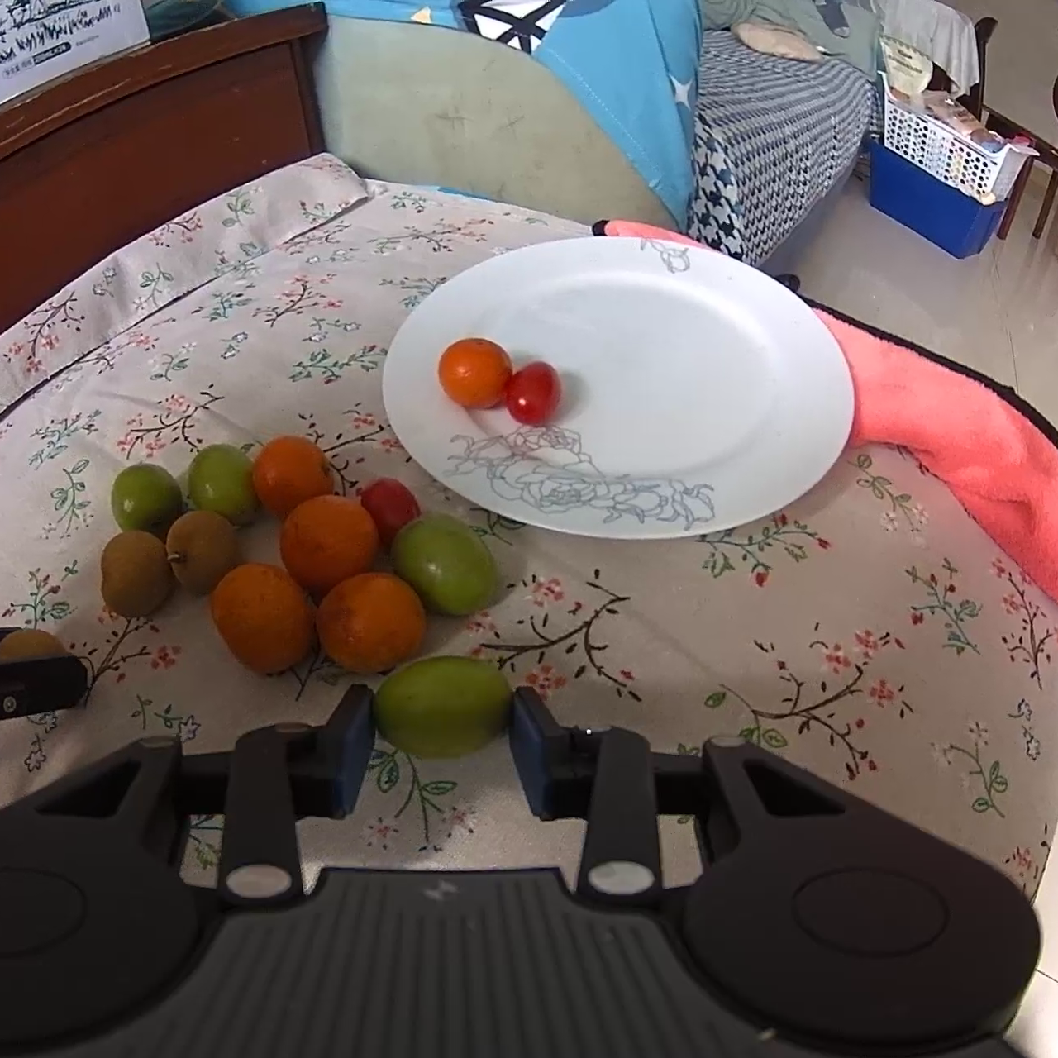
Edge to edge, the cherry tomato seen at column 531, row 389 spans 2.2 centimetres.
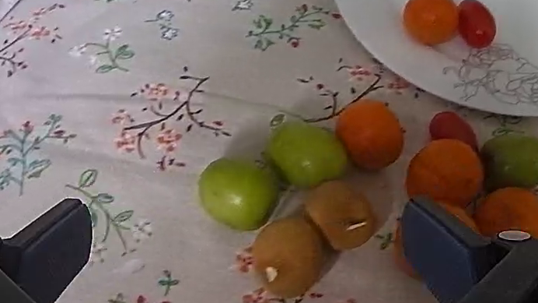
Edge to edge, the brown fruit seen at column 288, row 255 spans 2.7 centimetres.
